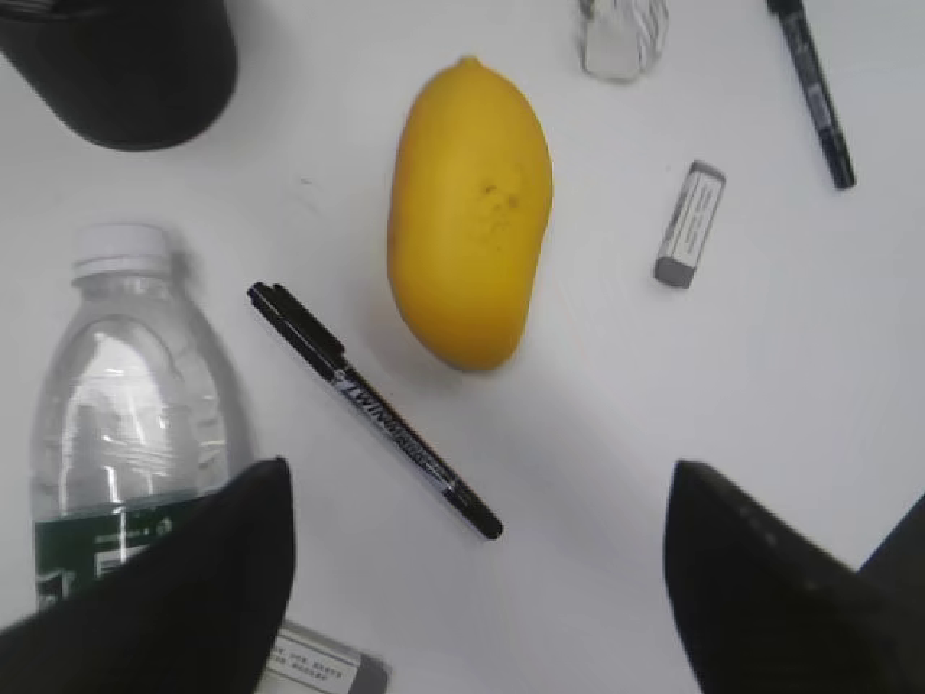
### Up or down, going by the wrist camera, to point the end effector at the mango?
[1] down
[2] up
2

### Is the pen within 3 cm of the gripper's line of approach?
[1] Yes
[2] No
2

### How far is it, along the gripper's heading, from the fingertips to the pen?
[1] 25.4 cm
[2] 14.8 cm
2

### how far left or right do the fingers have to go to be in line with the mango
0.1 cm left

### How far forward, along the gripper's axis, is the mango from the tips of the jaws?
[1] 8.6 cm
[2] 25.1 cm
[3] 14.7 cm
3

